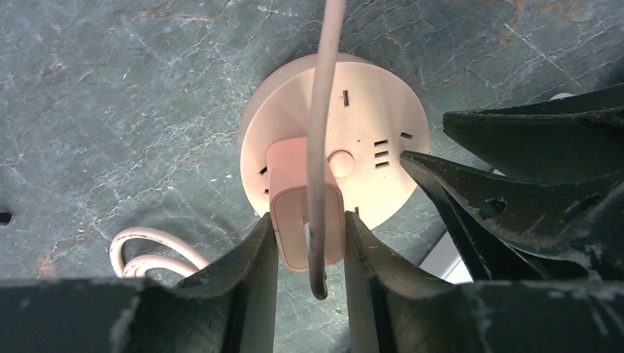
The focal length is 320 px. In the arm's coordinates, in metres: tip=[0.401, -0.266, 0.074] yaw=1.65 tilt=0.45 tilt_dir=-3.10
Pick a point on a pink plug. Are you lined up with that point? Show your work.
Pink plug: pixel (291, 184)
Spot straight below the gripper: (312, 217)
Offset right in the picture: about -0.008 m
Offset up in the picture: about 0.028 m
Picture right, in the arm's axes = (cos(yaw), sin(yaw)) = (cos(1.65), sin(1.65)) = (-0.079, 0.997)
Picture up, in the arm's axes = (-sin(yaw), cos(yaw)) = (-0.997, -0.079)
Move = offset right * picture right + offset up * picture up = -0.008 * (-0.079, 0.997) + 0.028 * (-0.997, -0.079) = (-0.027, -0.010) m
Target = tip + move = (0.401, -0.266) + (-0.027, -0.010) = (0.374, -0.276) m
Distance to move = sqrt((-0.027)^2 + (-0.010)^2) = 0.029 m
Lined up (within 0.02 m)? 0.029 >= 0.02, so no
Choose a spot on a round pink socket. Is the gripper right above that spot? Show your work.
Round pink socket: pixel (368, 95)
Spot straight below the gripper: (312, 217)
Offset right in the picture: about 0.027 m
Offset up in the picture: about 0.051 m
Picture right, in the arm's axes = (cos(yaw), sin(yaw)) = (cos(1.65), sin(1.65)) = (-0.079, 0.997)
Picture up, in the arm's axes = (-sin(yaw), cos(yaw)) = (-0.997, -0.079)
Move = offset right * picture right + offset up * picture up = 0.027 * (-0.079, 0.997) + 0.051 * (-0.997, -0.079) = (-0.053, 0.023) m
Target = tip + move = (0.401, -0.266) + (-0.053, 0.023) = (0.348, -0.243) m
Distance to move = sqrt((-0.053)^2 + 0.023^2) = 0.058 m
Lined up (within 0.02 m)? 0.058 >= 0.02, so no
